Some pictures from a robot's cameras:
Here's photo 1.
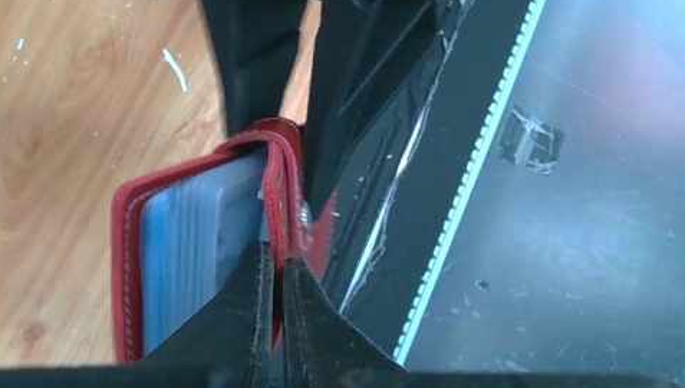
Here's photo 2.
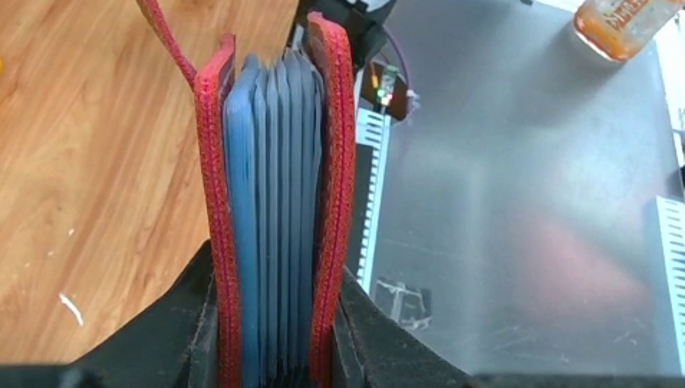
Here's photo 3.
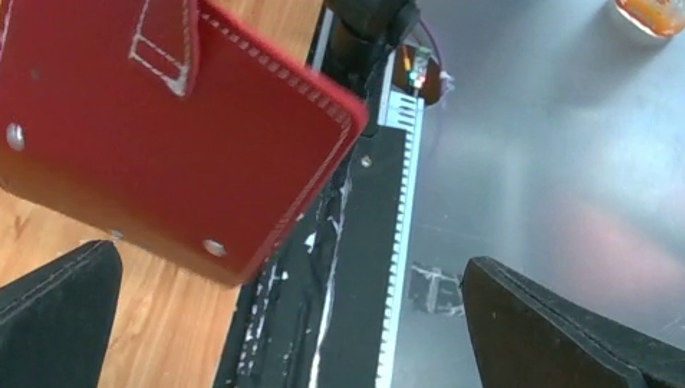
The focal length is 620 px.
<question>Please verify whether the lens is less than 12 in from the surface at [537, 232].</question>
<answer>No</answer>
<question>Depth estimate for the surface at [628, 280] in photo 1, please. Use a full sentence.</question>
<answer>The depth of the surface at [628, 280] in photo 1 is 22.7 in.</answer>
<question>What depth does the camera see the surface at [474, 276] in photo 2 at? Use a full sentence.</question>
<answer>The surface at [474, 276] in photo 2 appears at a camera distance of 25.3 in.</answer>
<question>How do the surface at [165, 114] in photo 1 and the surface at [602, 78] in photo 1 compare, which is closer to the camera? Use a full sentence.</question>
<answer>Between the surface at [602, 78] in photo 1 and the surface at [165, 114] in photo 1, the nearer to the camera turns out to be the surface at [165, 114] in photo 1.</answer>
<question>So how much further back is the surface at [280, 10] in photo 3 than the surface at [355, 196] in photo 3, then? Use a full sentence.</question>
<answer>The additional distance from the camera to the surface at [280, 10] in photo 3, beyond the surface at [355, 196] in photo 3, is 3.7 in.</answer>
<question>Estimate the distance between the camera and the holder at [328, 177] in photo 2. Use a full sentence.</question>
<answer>The camera sees the holder at [328, 177] in photo 2 at a depth of 3.8 in.</answer>
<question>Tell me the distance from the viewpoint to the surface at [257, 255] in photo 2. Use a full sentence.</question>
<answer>The depth of the surface at [257, 255] in photo 2 is 3.9 in.</answer>
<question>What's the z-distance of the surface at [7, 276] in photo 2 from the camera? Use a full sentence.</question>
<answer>As far as I can tell, the surface at [7, 276] in photo 2 is 19.8 in from the camera.</answer>
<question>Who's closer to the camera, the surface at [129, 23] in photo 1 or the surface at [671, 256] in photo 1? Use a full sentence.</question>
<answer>Between the surface at [129, 23] in photo 1 and the surface at [671, 256] in photo 1, the one that comes first in depth is the surface at [129, 23] in photo 1.</answer>
